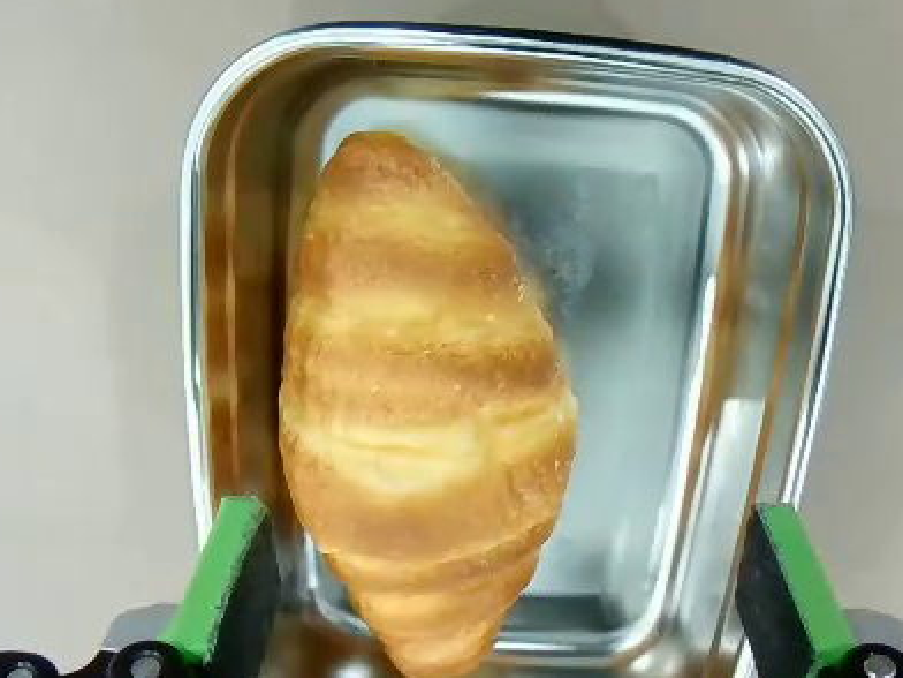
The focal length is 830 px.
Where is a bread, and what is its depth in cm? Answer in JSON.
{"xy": [427, 393], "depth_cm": 16.9}
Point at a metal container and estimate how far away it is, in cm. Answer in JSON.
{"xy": [666, 185], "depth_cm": 20.0}
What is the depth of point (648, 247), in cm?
20.5
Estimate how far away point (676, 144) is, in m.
0.197
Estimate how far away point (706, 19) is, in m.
0.191
